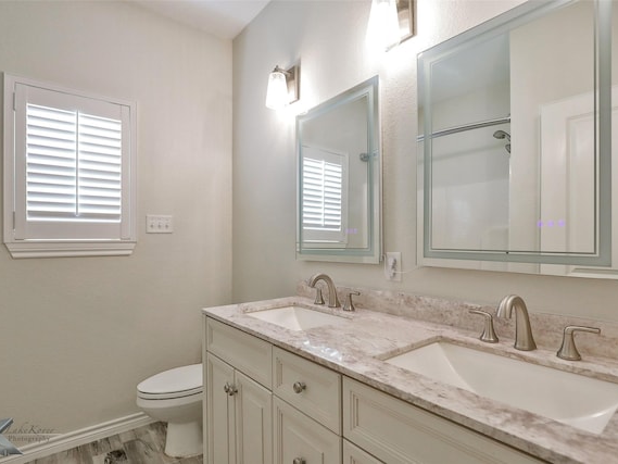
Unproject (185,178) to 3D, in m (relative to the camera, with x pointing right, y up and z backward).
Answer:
(-0.84, 0.36, -2.37)

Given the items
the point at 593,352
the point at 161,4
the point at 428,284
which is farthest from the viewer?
the point at 161,4

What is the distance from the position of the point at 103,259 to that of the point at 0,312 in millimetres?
513

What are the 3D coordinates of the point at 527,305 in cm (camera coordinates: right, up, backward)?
(64, -21, -98)

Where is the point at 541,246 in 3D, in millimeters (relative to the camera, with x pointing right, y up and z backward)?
(655, -40, -950)

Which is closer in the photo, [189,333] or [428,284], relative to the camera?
[428,284]

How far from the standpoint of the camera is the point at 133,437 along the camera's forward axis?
2056mm

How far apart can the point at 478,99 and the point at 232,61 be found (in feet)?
6.59

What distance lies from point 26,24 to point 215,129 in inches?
43.2

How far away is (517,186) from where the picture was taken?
100cm

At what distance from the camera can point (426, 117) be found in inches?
49.1

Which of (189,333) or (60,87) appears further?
(189,333)

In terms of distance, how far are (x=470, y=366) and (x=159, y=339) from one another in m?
1.95

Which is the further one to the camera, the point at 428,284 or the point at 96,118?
the point at 96,118

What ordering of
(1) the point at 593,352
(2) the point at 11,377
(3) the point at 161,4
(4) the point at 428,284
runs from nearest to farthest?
(1) the point at 593,352 → (4) the point at 428,284 → (2) the point at 11,377 → (3) the point at 161,4

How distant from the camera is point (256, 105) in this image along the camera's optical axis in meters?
2.29

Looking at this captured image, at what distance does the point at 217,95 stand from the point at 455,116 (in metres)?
1.87

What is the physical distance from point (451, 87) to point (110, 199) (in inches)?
75.4

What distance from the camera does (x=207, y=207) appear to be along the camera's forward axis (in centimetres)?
247

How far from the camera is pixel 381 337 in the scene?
3.40 ft

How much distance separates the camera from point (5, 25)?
181 centimetres

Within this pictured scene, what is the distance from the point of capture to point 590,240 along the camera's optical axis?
0.86 meters

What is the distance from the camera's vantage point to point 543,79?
950 millimetres
